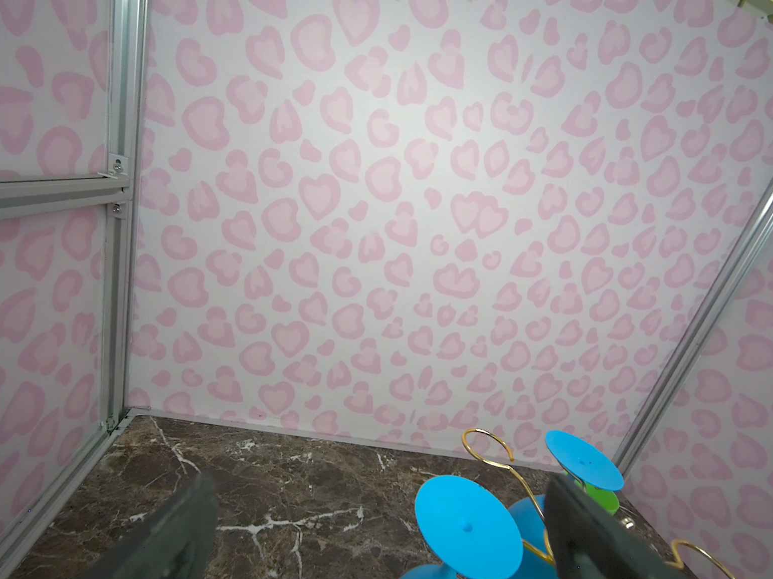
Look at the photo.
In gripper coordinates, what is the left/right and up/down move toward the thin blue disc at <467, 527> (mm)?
Right by 67 mm, down by 154 mm
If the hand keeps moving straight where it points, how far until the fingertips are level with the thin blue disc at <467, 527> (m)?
Approximately 0.084 m
